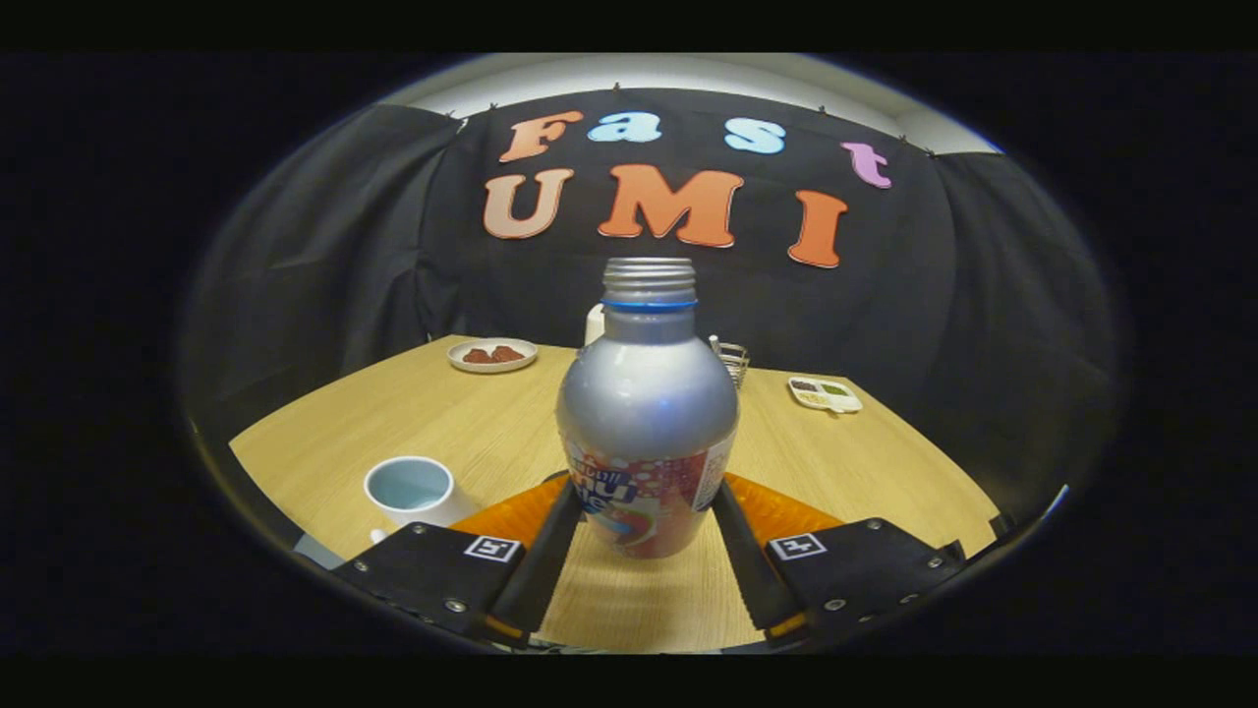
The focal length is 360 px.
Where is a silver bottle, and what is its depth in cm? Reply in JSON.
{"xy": [647, 413], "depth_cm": 9.4}
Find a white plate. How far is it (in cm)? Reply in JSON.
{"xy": [492, 355], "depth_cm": 57.3}
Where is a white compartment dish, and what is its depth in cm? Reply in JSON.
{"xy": [825, 394], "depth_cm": 59.6}
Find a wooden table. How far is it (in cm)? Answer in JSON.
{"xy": [865, 462], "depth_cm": 37.6}
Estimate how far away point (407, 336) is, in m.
0.754
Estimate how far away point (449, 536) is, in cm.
7.3
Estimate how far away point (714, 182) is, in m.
0.620
